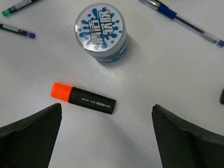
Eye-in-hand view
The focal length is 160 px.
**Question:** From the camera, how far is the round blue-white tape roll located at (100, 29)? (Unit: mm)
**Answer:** 202 mm

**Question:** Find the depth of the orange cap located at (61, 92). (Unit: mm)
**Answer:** 261 mm

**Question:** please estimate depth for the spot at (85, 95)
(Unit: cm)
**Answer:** 25.9 cm

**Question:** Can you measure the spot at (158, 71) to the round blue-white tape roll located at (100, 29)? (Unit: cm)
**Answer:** 11.3 cm

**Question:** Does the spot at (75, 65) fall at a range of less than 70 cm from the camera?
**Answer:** yes

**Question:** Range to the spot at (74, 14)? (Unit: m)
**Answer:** 0.279 m

